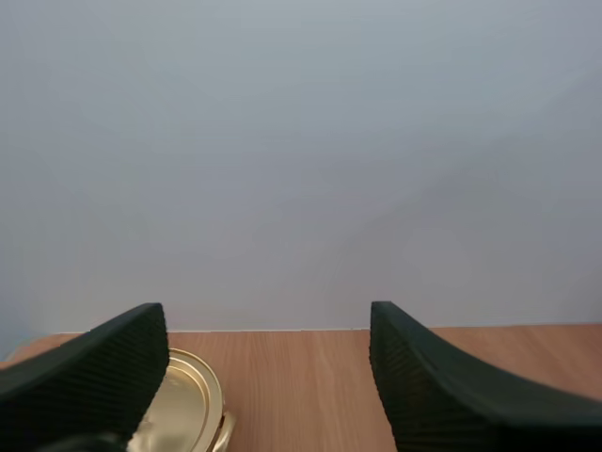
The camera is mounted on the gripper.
- Of the spot at pixel (356, 39) and the spot at pixel (305, 272), which is a longer way from the camera?
- That's the spot at pixel (305, 272).
- What is the true 3D distance from the spot at pixel (72, 201) to the gold lid near (192, 400)?
- My estimate is 27.8 cm.
- What distance separates the spot at pixel (360, 27) from the spot at pixel (156, 259)?
- 37.6 cm or so.
- So how much further back is the spot at pixel (148, 175) than the spot at pixel (360, 27), then?
- Around 5.8 cm deeper.
- If I drew a straight line from the spot at pixel (191, 219) to the spot at pixel (356, 39), how long would it be?
- Somewhere around 28.7 cm.
- What's the distance to the gold lid near (192, 400) from the camera position?
- The depth is 35.7 cm.
- Estimate how far from the lens the spot at pixel (191, 219) is.
- Somewhere near 46.6 cm.
- Distance of the spot at pixel (156, 259) from the lens?
- Maybe 49.0 cm.
